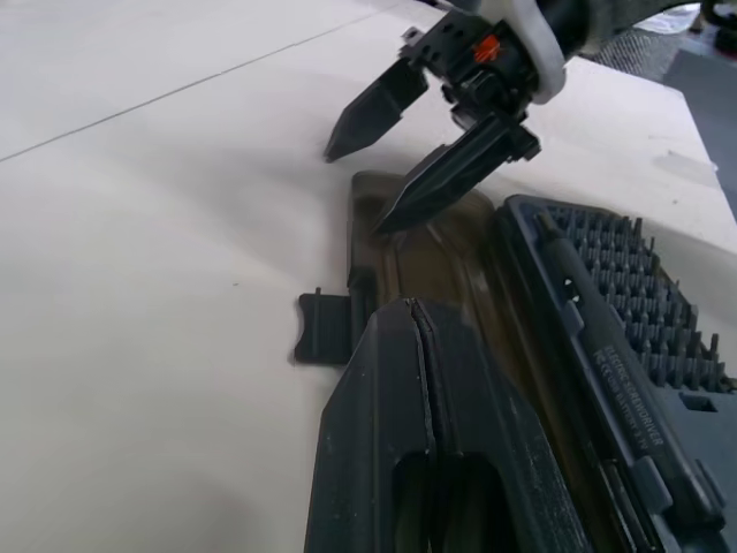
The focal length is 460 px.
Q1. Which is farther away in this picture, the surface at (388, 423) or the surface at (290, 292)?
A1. The surface at (290, 292)

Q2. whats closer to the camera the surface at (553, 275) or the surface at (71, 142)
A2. The surface at (553, 275)

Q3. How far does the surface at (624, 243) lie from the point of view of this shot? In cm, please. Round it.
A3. Around 23 cm

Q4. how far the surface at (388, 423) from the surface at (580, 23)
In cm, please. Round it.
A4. Around 22 cm

